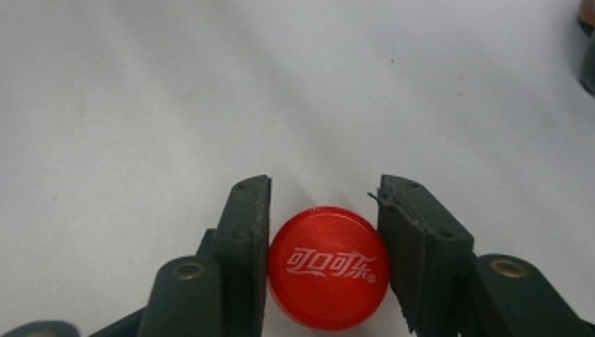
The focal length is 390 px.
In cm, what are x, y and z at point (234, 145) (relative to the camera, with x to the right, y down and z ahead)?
(-2.2, -0.8, 13.3)

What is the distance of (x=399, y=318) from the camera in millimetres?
111

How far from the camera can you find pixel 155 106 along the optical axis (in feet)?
0.460

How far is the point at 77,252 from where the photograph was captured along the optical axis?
12.4 centimetres

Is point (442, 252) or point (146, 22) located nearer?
point (442, 252)

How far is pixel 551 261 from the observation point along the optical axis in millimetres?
114

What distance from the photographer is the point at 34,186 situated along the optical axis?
133 millimetres

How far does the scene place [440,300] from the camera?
0.228 ft

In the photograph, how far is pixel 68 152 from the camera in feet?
0.448

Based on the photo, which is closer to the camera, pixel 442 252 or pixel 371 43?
pixel 442 252

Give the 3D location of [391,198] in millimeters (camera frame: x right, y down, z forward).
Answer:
(21, 7, 86)

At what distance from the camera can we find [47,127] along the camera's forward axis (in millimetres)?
140

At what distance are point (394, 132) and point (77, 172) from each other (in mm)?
110

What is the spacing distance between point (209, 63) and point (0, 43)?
8.8cm

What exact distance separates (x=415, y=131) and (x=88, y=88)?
120mm

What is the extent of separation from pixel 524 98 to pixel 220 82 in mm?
105

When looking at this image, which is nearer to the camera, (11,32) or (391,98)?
(391,98)

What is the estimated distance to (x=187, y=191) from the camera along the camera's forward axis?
129 millimetres

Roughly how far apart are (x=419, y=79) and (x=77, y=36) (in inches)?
5.20

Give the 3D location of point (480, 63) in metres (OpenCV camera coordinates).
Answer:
(0.063, -0.036, 0.136)

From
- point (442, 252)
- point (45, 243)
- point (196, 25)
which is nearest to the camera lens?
point (442, 252)

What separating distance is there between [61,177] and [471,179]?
0.453ft

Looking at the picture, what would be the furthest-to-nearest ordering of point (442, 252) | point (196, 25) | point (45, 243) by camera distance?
point (196, 25), point (45, 243), point (442, 252)
